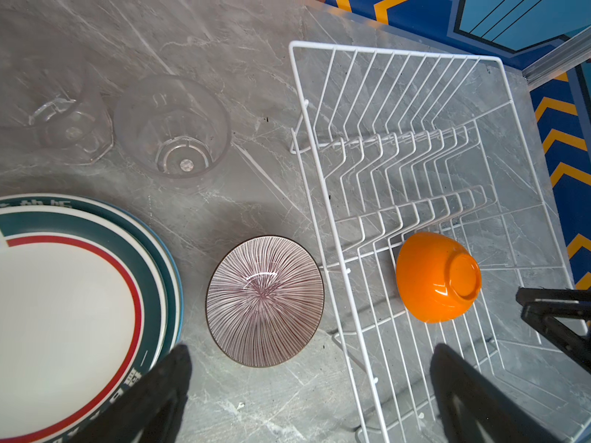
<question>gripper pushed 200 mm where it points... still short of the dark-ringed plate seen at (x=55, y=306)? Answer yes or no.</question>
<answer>No.</answer>
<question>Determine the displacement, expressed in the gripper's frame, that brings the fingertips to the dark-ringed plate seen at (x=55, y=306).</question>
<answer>Shift 21.0 cm left, 6.6 cm down and 9.3 cm forward.</answer>
